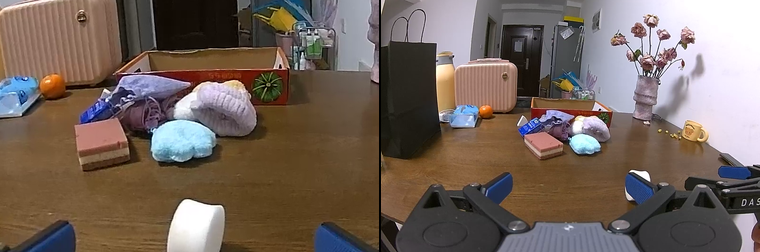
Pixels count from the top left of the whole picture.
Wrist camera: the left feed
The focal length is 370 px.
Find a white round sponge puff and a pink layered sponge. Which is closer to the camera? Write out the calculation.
White round sponge puff: pixel (196, 243), depth ≈ 28.0 cm
Pink layered sponge: pixel (102, 145), depth ≈ 49.2 cm
Depths: 28.0 < 49.2
Closer to the camera: white round sponge puff
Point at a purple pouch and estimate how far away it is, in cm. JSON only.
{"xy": [146, 91], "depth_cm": 55.0}
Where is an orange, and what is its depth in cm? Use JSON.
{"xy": [53, 86], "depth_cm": 82.0}
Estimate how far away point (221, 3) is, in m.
4.906
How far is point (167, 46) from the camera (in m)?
5.278
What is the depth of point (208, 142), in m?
0.499
